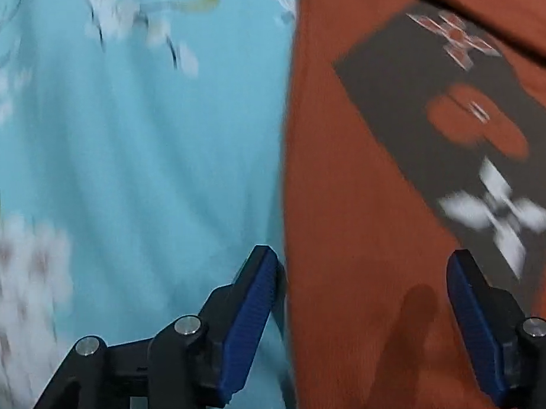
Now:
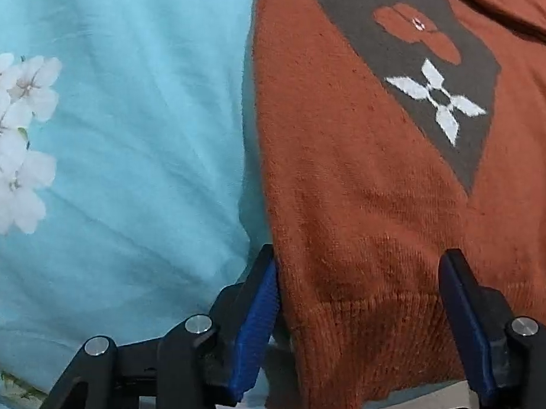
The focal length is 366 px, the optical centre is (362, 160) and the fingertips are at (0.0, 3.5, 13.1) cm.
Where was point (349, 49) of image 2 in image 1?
[397, 175]
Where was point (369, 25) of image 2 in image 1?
[421, 130]
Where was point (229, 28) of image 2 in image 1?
[250, 174]
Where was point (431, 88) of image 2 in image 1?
[495, 206]
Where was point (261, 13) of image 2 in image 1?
[290, 147]
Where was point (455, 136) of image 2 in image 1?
[520, 266]
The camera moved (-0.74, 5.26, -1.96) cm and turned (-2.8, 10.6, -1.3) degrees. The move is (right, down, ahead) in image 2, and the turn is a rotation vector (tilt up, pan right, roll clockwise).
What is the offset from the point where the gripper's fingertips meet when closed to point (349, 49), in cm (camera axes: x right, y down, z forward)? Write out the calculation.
Match in image 1: (397, 175)
Lens distortion: small
With the camera's turn undone = (397, 175) rotated by (2.8, -10.6, 1.3) degrees = (329, 157)
Parallax in y = 157 − 49 = 108 px
Pixels from centre = 157 − 160 = -3 px
Depth = (focal length × move down − pixels from centre × move ahead) / parallax = (366 × 5.26 − (-3) × (-1.96)) / 108 = (1925.16 − 5.88) / 108 = 1919.28 / 108 = 17.8 cm
Right of the camera ≈ -0.6 cm
Down from the camera ≈ -5.6 cm
Offset = (right, down, depth) − fingertips = (-0.6, -5.6, 17.8) − (0.0, 3.5, 13.1) = (-0.6, -9.1, 4.7) cm
If I closed now, would that point be between the fingertips? no
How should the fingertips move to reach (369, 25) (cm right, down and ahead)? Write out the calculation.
Match in image 1: (421, 130)
Lens distortion: too large to triangulate
Depth by eye ≈ 19.1 cm
Right of the camera ≈ 0.4 cm
Down from the camera ≈ -7.4 cm
Offset = (right, down, depth) − fingertips = (0.4, -7.4, 19.1) − (0.0, 3.5, 13.1) = (0.4, -10.9, 6.0) cm
If I closed now, would that point be between the fingertips? no
